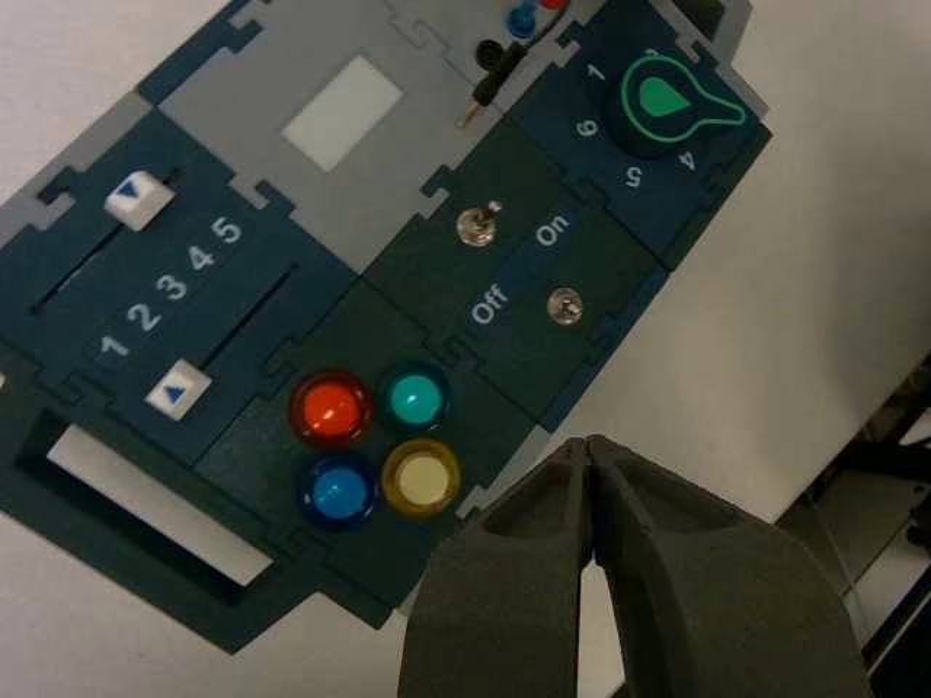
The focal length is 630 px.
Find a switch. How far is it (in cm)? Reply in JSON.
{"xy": [141, 197], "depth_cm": 22.6}
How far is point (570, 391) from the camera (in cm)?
29.2
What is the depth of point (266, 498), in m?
0.25
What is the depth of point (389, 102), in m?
0.27
